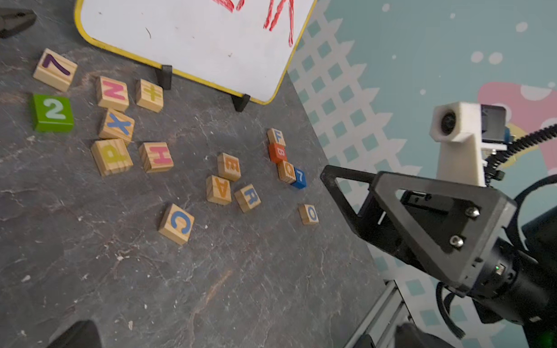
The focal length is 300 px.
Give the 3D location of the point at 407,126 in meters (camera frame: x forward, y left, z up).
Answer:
(0.671, -0.263, 0.094)

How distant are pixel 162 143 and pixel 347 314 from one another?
1.292 feet

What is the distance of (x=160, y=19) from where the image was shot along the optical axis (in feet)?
1.134

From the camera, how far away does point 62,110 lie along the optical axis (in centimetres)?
26.0

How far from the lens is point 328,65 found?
0.755m

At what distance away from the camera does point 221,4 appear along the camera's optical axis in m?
0.397

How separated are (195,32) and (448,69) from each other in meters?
0.494

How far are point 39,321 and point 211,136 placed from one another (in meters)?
0.288

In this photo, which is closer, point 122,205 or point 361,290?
point 122,205

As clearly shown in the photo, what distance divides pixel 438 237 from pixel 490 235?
0.029 meters

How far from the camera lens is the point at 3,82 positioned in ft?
0.793

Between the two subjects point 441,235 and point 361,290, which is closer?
point 441,235

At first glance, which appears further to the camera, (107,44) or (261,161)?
(261,161)

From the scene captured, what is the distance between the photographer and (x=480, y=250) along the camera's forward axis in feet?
0.698

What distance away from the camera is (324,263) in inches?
20.76

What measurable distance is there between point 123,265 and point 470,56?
0.665m

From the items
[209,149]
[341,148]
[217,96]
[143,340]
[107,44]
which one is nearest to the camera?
[143,340]

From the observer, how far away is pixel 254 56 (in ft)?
1.588

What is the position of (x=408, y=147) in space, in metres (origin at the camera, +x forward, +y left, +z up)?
(0.672, -0.266, 0.053)

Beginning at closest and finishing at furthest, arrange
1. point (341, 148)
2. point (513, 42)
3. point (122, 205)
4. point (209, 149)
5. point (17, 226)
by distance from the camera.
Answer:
point (17, 226) < point (122, 205) < point (209, 149) < point (513, 42) < point (341, 148)

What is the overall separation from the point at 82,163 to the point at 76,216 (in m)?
0.050

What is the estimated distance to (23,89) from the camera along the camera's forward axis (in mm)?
252

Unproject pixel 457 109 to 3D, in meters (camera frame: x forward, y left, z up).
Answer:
(0.273, -0.147, 0.051)
